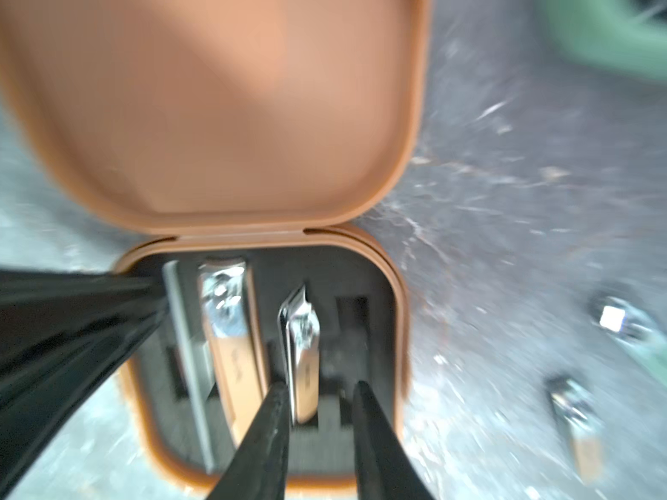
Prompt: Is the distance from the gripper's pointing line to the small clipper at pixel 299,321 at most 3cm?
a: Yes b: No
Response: a: Yes

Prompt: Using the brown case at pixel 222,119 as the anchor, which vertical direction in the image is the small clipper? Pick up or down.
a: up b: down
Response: b: down

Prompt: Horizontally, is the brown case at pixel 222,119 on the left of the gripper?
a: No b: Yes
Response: b: Yes

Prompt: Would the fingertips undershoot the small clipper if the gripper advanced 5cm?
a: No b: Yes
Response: a: No

